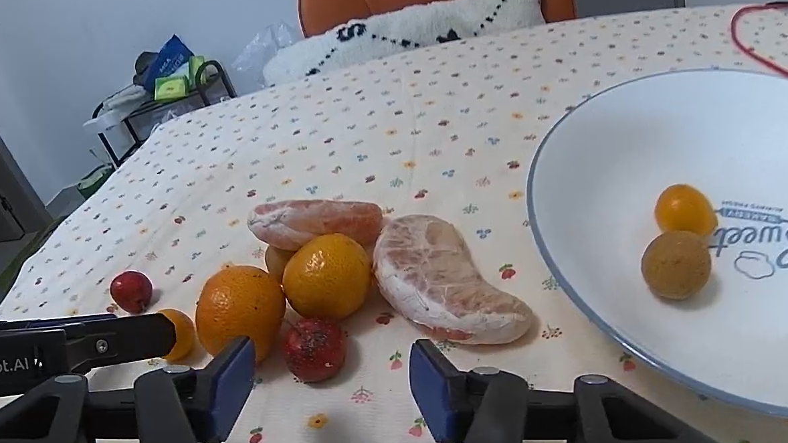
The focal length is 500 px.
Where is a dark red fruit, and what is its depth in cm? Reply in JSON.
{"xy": [315, 346], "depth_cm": 18.9}
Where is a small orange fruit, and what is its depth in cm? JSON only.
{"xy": [683, 207], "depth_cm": 16.0}
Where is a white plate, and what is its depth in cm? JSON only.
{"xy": [735, 349], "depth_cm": 12.7}
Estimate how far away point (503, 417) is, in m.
0.076
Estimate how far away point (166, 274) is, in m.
0.300
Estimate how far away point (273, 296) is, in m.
0.203
